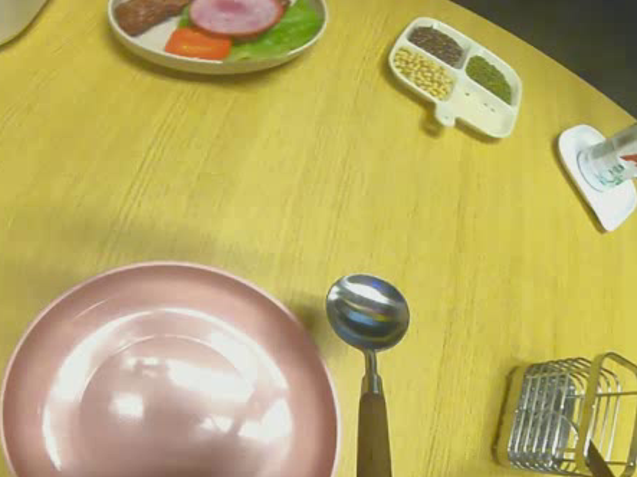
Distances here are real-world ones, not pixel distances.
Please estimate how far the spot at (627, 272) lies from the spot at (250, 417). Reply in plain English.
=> Looks like 496mm.
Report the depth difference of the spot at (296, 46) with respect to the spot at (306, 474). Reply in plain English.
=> 142mm more distance.
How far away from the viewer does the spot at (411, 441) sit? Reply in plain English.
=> It's roughly 312mm from the lens.
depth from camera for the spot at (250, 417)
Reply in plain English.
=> It's roughly 275mm from the lens.
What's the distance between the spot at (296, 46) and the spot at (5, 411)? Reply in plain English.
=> I get 392mm.
